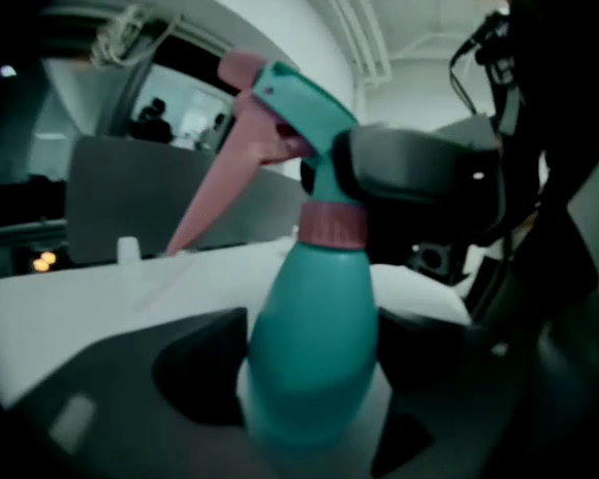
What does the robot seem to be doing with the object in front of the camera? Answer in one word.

Grasping

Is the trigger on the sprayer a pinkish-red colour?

Yes, the trigger is pinkish-red.

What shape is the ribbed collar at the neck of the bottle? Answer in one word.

Cylindrical

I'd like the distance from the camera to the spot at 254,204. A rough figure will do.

18 in

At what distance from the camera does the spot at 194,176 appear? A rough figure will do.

12 in

